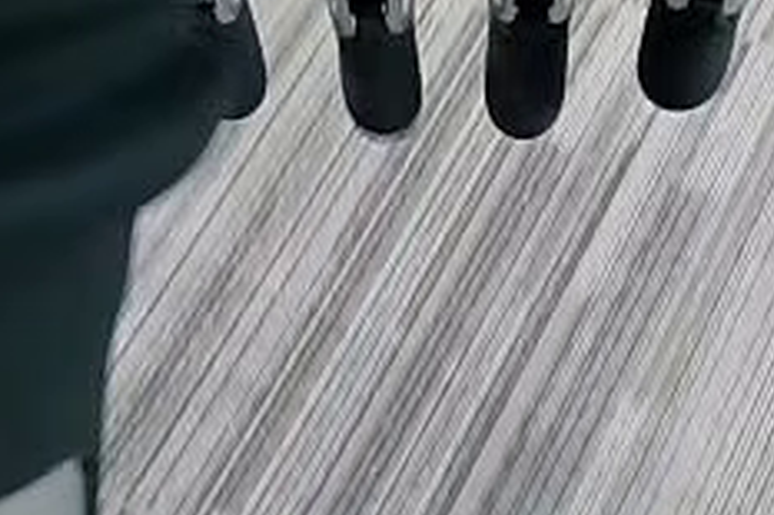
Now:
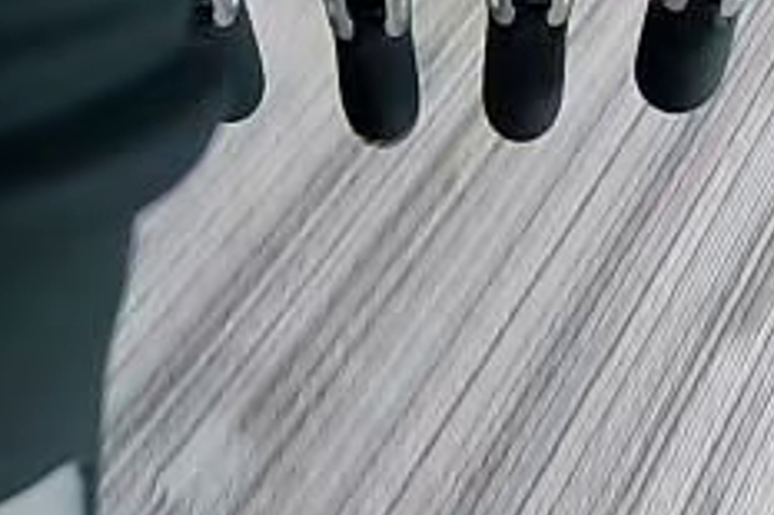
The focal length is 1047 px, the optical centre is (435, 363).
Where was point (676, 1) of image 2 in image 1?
on the gripper
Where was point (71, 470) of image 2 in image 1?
on the gripper
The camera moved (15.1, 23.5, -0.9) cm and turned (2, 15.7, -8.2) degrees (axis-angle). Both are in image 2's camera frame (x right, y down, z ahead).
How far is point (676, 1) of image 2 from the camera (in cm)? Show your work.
In image 1: it moves with the camera, so can't triangulate
Depth by eye ~ 15.8 cm
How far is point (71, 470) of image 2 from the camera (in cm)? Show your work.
In image 1: it moves with the camera, so can't triangulate
Depth by eye ~ 6.1 cm
